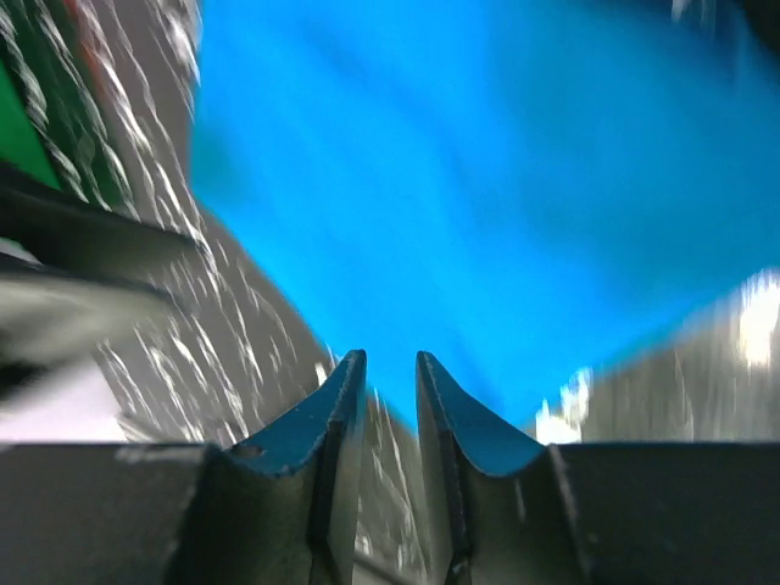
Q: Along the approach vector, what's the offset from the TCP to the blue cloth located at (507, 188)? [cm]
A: 7.2
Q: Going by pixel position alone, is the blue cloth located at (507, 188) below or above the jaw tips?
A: above
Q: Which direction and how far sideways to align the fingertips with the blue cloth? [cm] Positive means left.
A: -4.6
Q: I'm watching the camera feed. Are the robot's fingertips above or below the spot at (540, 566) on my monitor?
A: above
